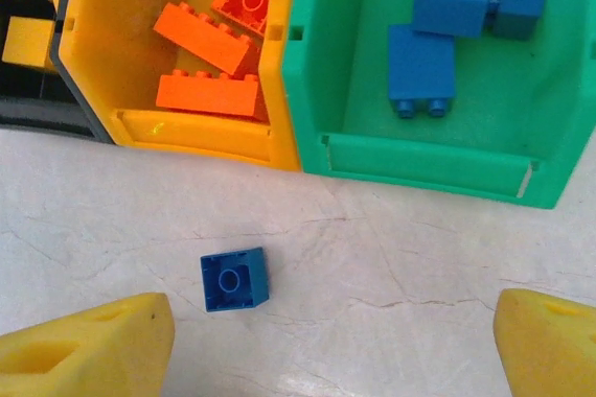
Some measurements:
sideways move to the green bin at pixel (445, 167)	5.3 centimetres to the right
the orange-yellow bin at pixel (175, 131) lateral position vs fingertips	8.5 centimetres to the left
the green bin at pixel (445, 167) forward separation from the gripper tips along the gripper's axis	9.8 centimetres
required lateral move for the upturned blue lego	left
